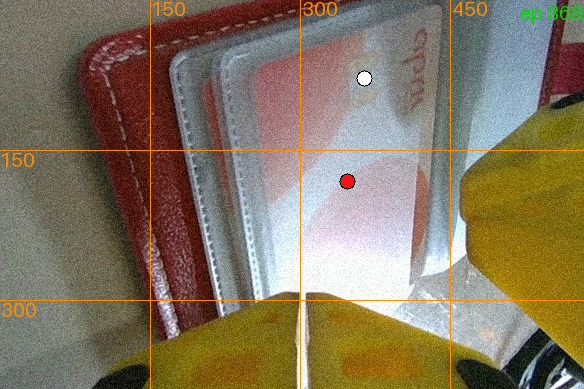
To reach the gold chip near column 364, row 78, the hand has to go right.
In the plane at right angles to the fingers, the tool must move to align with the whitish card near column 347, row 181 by 0.4 inches right and 0.7 inches up.
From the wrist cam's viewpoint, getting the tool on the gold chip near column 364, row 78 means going up.
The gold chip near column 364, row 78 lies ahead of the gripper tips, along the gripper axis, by 0.9 inches.
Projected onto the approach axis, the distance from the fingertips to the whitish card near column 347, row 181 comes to 0.8 inches.
